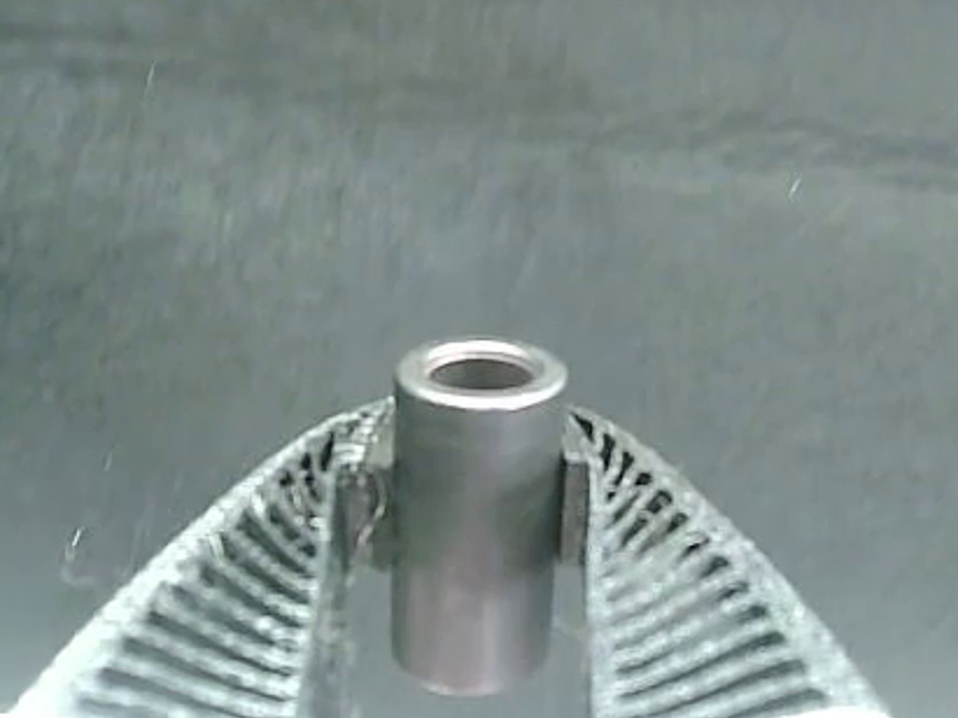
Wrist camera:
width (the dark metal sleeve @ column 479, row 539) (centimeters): 2.0
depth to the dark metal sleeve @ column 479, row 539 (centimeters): 11.8
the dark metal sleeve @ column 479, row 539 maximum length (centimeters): 4.2
